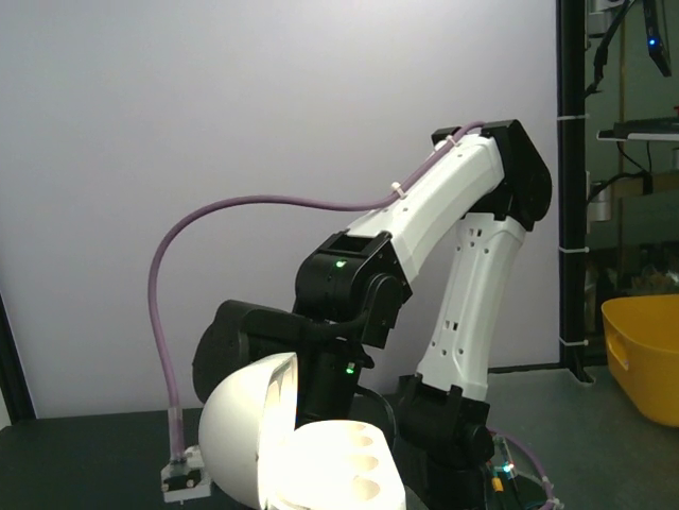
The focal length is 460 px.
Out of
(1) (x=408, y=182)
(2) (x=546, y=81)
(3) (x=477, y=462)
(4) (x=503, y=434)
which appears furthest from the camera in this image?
(2) (x=546, y=81)

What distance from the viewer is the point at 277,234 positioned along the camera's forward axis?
0.783 meters

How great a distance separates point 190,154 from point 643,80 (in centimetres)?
239.2

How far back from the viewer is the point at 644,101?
2284 mm

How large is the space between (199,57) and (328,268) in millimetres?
533

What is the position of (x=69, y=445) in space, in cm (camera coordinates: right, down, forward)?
(-43.3, 30.5, 72.7)

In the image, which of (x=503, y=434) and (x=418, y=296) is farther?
(x=418, y=296)

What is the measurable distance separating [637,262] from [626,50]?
1159 mm

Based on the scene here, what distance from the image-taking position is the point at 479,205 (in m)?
0.498

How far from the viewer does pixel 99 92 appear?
0.745 metres

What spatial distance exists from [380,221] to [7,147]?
722mm

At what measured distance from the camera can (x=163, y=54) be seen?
72.8 cm

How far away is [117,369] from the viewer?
0.848 m

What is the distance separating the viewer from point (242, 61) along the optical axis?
2.382 feet

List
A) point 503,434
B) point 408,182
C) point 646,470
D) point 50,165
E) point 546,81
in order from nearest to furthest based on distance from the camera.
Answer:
point 408,182 < point 646,470 < point 503,434 < point 546,81 < point 50,165

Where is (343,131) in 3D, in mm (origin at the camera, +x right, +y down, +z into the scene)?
(6, -199, 743)

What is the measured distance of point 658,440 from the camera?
1.905ft

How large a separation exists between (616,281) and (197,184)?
8.743ft

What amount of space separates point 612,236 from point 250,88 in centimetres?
253.6

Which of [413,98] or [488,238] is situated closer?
[488,238]

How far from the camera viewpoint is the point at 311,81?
0.729 m

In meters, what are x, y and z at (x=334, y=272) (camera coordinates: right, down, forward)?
(-0.004, 0.013, 0.351)

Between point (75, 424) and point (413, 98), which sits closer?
point (413, 98)
